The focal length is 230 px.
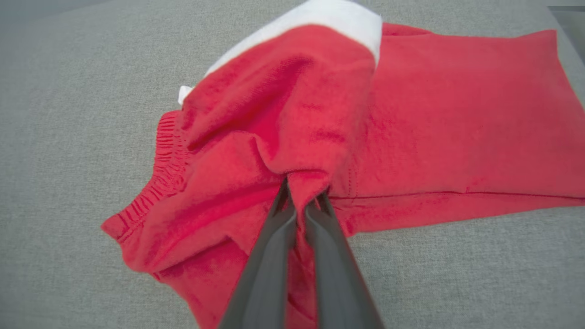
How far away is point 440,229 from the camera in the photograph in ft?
0.52

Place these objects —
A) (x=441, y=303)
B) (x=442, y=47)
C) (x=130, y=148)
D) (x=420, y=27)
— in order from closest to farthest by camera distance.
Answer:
(x=441, y=303) < (x=442, y=47) < (x=130, y=148) < (x=420, y=27)

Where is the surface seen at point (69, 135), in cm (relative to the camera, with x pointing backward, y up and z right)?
(-21.1, 2.8, -21.5)

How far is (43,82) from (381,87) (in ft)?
1.18

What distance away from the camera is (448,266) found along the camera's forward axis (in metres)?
0.15

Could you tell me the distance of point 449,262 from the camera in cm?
15.3

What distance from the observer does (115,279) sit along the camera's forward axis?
17.0 cm

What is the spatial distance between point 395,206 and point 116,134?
0.25 metres

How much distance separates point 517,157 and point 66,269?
0.35m

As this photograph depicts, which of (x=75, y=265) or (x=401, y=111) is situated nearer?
(x=401, y=111)

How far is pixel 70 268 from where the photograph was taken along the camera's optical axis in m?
0.18

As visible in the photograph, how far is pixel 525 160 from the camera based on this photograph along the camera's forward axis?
147mm

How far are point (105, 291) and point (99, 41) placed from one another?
10.76 inches

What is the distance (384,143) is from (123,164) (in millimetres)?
214

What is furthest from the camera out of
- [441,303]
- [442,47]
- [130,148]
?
[130,148]

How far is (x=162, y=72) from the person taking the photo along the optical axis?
224 mm

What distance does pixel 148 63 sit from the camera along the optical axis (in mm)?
231

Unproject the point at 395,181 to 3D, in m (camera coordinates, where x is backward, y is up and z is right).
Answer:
(-0.146, -0.011, 0.068)

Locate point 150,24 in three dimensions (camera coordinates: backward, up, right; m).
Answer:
(-0.258, 0.164, -0.166)

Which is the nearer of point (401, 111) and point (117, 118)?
point (401, 111)

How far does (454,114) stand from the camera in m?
0.15

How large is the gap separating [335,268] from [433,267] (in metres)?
0.13
